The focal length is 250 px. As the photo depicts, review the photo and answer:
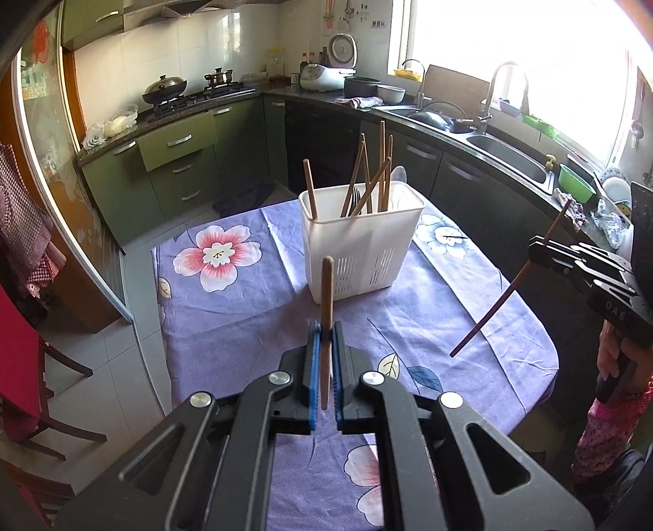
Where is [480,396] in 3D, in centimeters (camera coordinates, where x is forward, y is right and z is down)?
(26.5, 21.7, 17.7)

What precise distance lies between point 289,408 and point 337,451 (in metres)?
0.232

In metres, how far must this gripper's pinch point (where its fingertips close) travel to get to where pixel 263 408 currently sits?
0.070

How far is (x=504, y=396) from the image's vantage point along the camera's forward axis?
258 mm

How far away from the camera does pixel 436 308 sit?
14.31 inches

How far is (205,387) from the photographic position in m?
0.272

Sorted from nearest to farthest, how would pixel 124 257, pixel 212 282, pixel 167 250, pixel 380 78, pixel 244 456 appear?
pixel 244 456, pixel 212 282, pixel 167 250, pixel 380 78, pixel 124 257

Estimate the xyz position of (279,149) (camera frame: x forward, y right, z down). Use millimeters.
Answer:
(1555, -306, -808)

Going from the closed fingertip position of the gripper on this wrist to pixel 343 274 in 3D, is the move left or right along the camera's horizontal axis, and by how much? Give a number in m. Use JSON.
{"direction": "right", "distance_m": 0.025}

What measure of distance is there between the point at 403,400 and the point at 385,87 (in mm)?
1354

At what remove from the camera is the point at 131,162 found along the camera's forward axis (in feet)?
3.445

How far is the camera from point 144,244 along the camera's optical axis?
1.456 m

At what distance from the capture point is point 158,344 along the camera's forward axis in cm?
100.6

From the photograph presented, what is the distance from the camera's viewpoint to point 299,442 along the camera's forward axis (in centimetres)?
23.6

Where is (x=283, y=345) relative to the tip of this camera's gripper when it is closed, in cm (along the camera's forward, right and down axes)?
(18.9, -5.4, 6.8)

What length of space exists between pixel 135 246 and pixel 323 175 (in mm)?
1396

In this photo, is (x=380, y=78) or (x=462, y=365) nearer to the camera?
(x=462, y=365)

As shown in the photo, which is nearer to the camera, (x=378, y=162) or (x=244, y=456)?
(x=244, y=456)

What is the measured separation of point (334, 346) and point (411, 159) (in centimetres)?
93.0

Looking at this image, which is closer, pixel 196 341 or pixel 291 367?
pixel 291 367

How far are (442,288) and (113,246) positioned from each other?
72.01 inches

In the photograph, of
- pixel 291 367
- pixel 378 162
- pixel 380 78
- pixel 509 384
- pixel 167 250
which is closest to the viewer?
pixel 291 367

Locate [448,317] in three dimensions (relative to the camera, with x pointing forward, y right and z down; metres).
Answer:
(0.352, 0.193, 0.077)

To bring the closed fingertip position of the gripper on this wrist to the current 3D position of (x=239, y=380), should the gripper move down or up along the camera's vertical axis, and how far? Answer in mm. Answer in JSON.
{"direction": "down", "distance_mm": 107}

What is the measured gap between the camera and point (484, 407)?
25.3 cm

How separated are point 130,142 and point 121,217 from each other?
0.501 metres

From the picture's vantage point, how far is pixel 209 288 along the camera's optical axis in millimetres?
377
